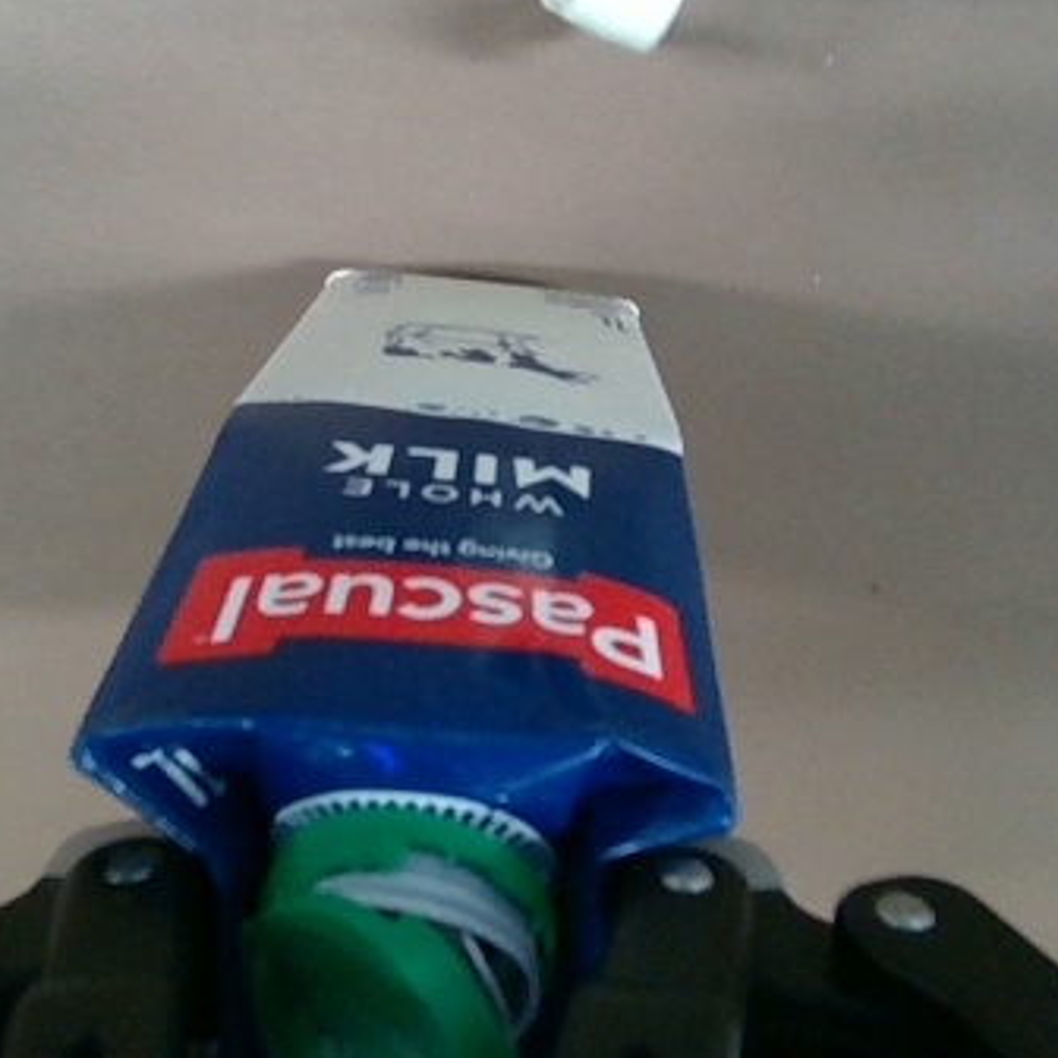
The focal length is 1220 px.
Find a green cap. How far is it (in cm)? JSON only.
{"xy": [401, 939], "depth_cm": 10.5}
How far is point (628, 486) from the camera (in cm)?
16.5
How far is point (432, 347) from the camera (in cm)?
21.0
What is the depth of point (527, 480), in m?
0.160
